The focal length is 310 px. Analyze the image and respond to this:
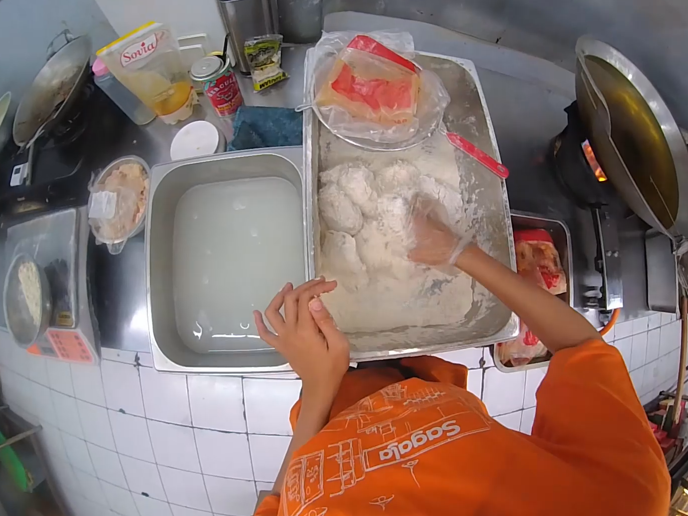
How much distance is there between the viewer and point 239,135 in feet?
1.802

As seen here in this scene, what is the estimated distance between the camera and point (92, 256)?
473 millimetres

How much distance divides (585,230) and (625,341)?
1.899 m

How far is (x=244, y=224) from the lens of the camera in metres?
0.489

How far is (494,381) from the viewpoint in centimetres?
138.2

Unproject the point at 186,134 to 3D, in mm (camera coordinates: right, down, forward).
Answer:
(-325, -253, 532)

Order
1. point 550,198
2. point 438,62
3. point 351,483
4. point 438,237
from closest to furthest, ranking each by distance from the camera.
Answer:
point 351,483 → point 438,237 → point 438,62 → point 550,198

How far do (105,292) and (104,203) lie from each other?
0.194 m

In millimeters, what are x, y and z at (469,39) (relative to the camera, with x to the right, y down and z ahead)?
(372, -674, 702)

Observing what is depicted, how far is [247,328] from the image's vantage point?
1.534 ft

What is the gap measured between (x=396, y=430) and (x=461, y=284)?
367 mm

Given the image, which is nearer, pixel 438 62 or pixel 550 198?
pixel 438 62

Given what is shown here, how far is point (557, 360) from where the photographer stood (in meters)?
0.276

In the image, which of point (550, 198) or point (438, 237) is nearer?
point (438, 237)

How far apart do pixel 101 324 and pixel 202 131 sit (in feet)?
1.509

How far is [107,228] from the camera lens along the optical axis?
45.0 centimetres

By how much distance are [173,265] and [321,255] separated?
10.20 inches

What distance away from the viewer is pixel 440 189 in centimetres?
54.4

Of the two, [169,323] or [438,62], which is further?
[438,62]

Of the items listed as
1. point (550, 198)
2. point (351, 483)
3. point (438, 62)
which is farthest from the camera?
point (550, 198)

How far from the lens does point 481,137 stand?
0.487 meters

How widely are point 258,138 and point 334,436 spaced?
527 mm

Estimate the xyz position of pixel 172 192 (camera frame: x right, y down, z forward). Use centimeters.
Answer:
(-29.5, -11.2, 45.7)
